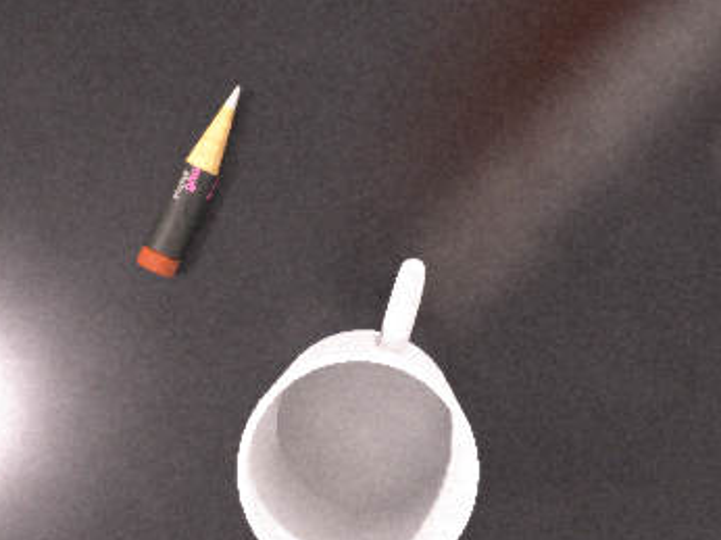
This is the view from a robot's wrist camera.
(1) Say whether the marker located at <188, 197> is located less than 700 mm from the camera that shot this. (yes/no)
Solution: Yes.
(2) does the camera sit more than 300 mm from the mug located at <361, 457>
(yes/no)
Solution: Yes.
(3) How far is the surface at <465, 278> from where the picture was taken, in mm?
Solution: I'd say 488 mm.
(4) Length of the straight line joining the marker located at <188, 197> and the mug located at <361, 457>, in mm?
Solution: My estimate is 144 mm.
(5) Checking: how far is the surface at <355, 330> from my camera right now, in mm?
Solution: 490 mm or so.
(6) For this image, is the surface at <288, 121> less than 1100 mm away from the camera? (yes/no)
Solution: Yes.
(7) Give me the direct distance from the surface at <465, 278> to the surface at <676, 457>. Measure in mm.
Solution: Around 131 mm, point to point.
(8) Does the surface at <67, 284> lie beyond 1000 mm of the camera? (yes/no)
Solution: No.
